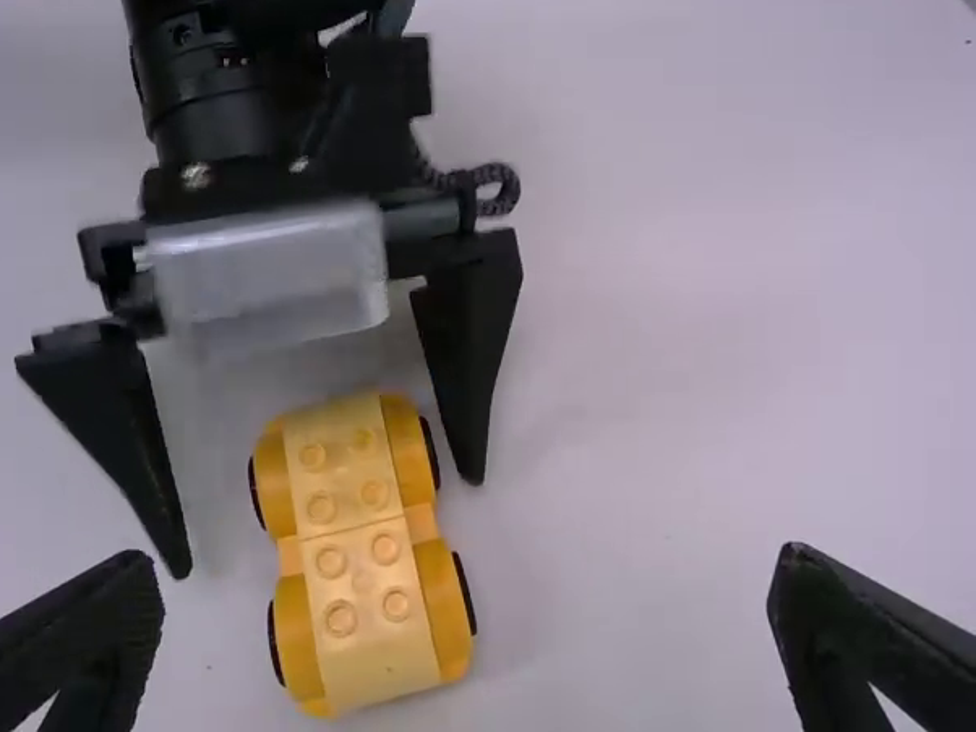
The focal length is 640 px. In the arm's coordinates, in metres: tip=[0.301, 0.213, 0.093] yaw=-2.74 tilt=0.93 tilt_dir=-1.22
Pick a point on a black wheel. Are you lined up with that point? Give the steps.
Black wheel: at (474, 625)
Going straight down, the gripper lands at: (444, 628)
Offset right in the picture: about 0.011 m
Offset up in the picture: about 0.002 m
Picture right, in the arm's axes = (cos(yaw), sin(yaw)) = (cos(-2.74), sin(-2.74)) = (-0.920, -0.391)
Picture up, in the arm's axes = (-sin(yaw), cos(yaw)) = (0.391, -0.920)
Move = offset right * picture right + offset up * picture up = 0.011 * (-0.920, -0.391) + 0.002 * (0.391, -0.920) = (-0.009, -0.006) m
Goal = tip + move = (0.301, 0.213) + (-0.009, -0.006) = (0.292, 0.207) m
Distance to move = sqrt((-0.009)^2 + (-0.006)^2) = 0.011 m
Lined up (within 0.02 m)? 0.011 < 0.02, so yes
